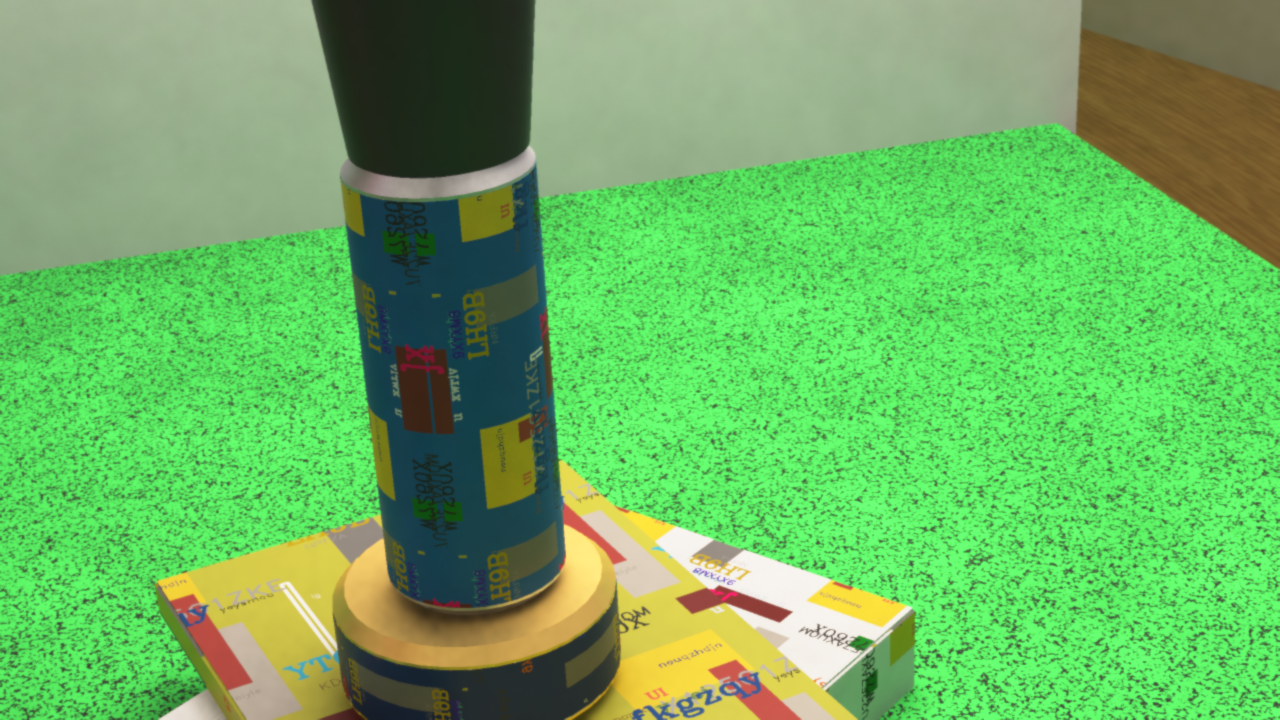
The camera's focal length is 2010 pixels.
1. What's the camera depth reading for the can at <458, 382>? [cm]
54.5
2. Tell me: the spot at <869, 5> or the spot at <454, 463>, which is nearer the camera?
spot at <454, 463>
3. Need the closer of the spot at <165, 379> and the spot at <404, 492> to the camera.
spot at <404, 492>
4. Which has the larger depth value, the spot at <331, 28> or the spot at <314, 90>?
spot at <314, 90>
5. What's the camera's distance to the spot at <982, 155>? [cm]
113.3
